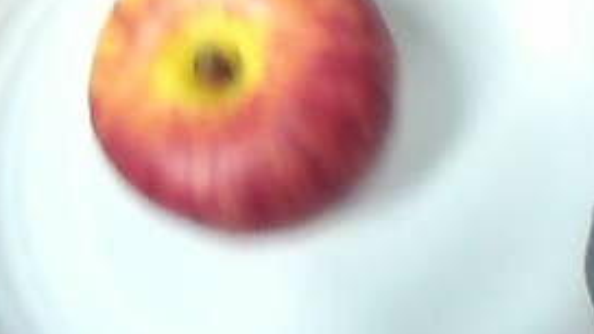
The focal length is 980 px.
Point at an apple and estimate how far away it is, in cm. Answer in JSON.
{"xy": [241, 79], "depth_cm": 20.0}
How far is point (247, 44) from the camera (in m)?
0.201
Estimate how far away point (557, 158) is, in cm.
25.1
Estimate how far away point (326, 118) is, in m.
0.200
